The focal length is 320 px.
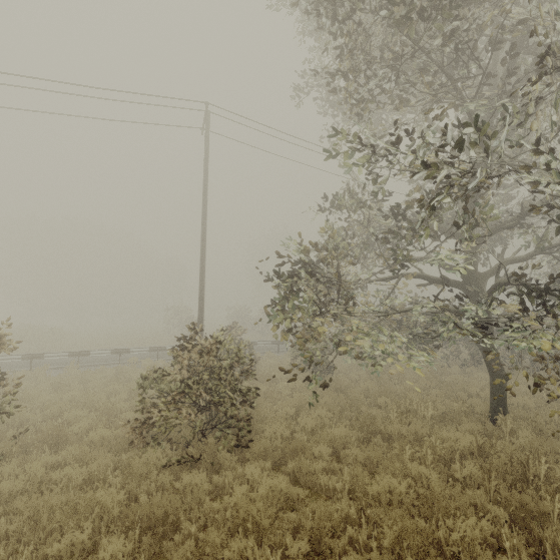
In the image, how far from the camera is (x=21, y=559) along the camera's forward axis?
171 inches

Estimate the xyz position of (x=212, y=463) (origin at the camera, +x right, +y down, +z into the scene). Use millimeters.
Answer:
(-1418, 3861, 6998)

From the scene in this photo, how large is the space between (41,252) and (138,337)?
26.4 metres

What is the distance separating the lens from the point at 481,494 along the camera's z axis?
18.6ft

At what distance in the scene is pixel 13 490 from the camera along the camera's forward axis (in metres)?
5.66

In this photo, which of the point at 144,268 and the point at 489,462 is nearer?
the point at 489,462

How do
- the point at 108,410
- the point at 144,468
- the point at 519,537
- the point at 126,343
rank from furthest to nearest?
the point at 126,343 → the point at 108,410 → the point at 144,468 → the point at 519,537

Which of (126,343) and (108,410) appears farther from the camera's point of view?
(126,343)

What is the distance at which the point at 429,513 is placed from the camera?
5201 millimetres

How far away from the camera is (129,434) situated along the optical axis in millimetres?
6912

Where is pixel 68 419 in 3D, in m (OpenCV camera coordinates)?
(-5.93, 3.88, 9.26)

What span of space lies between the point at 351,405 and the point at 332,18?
1005 centimetres

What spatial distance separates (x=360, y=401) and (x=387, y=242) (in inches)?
214

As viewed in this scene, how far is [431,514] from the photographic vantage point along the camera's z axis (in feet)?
17.0

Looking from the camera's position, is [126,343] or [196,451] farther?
[126,343]

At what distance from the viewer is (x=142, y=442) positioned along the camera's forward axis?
7.44 metres

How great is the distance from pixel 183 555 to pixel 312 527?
183 centimetres

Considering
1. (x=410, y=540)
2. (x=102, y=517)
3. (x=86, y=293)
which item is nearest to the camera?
(x=410, y=540)

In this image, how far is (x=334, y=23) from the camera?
5.64 m
